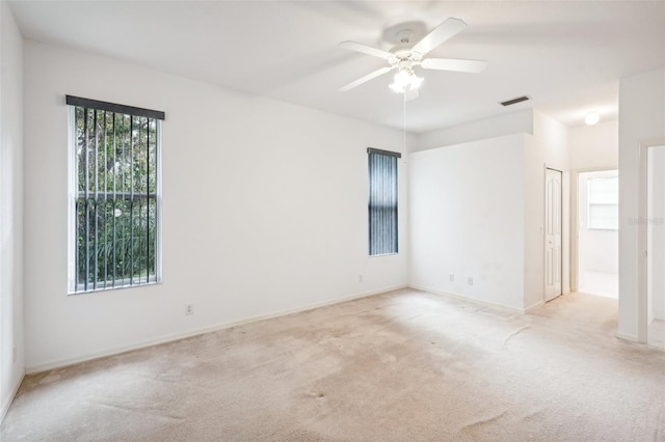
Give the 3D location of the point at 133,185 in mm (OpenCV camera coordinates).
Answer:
(-2016, -363, 3195)

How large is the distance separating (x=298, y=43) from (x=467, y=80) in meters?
1.96

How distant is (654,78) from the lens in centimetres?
329

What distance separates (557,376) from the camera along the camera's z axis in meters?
2.64

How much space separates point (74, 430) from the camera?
1.99 meters

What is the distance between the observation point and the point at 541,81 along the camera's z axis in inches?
140

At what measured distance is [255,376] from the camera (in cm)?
265

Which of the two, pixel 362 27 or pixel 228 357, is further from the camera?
pixel 228 357

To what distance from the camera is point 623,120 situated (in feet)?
11.3

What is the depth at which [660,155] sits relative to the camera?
3.97 m

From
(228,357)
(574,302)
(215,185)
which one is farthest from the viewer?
(574,302)

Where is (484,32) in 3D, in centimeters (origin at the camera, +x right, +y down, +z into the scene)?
(125, -155, 258)

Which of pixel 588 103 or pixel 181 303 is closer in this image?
pixel 181 303

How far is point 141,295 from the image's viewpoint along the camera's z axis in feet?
10.6

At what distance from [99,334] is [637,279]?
18.1 ft

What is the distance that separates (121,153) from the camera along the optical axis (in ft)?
10.3

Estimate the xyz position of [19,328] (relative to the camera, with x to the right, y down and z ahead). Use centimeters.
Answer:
(-252, 87, 254)

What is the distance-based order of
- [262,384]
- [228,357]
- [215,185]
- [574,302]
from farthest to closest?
1. [574,302]
2. [215,185]
3. [228,357]
4. [262,384]

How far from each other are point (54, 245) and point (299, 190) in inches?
105

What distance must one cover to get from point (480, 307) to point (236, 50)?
4.47 m

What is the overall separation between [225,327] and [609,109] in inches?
234

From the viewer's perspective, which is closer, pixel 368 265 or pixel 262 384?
pixel 262 384

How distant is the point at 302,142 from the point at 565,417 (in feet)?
12.9
